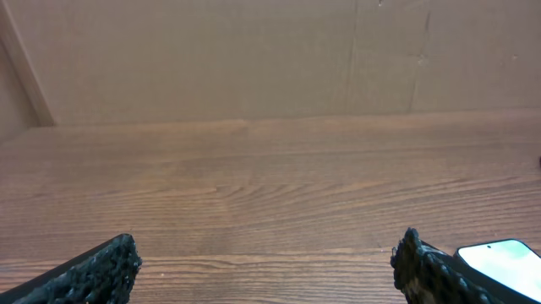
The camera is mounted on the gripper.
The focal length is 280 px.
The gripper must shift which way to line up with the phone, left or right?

right

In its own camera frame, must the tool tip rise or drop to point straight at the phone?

down

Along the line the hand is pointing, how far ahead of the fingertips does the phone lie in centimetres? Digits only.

12.7

